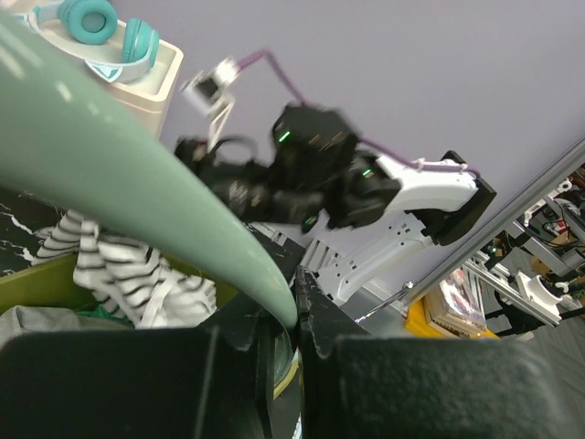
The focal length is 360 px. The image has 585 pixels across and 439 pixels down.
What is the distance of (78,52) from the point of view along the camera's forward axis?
0.590 metres

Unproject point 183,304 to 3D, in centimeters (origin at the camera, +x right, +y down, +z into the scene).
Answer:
(-12.8, 9.4, 41.2)

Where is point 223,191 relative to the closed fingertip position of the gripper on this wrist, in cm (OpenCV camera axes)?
(-6.2, -4.7, 17.2)

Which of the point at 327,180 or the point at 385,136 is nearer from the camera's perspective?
the point at 327,180

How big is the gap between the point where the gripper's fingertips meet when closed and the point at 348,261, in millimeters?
476

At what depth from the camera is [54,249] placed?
40.5cm

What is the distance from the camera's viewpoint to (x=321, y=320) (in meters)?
0.085

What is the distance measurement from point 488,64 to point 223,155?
24.47 inches

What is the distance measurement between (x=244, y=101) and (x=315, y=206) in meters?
0.582

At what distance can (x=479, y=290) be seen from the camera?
119.1cm

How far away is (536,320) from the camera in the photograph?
58.77 inches

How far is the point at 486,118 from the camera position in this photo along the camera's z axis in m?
0.698

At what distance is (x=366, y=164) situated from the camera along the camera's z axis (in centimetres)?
39.5

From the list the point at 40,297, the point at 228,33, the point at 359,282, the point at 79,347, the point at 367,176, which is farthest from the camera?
the point at 228,33

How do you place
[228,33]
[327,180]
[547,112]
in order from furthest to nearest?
[228,33], [547,112], [327,180]

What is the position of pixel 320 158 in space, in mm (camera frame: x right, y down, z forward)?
(22, -53, 292)

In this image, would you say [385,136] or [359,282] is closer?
[359,282]

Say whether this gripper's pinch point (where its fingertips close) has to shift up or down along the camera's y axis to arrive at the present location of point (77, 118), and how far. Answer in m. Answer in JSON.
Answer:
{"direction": "up", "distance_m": 0.030}

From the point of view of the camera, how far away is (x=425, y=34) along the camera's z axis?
0.662m

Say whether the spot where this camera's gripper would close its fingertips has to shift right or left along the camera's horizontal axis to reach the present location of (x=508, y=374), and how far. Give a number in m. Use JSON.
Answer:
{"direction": "right", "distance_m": 0.021}

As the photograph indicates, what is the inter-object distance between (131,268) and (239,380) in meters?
0.341

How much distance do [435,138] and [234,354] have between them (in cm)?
79.1

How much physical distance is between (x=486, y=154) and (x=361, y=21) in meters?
0.367

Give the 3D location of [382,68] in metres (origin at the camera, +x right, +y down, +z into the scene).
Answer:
(0.179, -0.311, 0.713)

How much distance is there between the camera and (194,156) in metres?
0.312

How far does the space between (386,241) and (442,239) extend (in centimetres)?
8.8

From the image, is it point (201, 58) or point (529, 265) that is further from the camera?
point (529, 265)
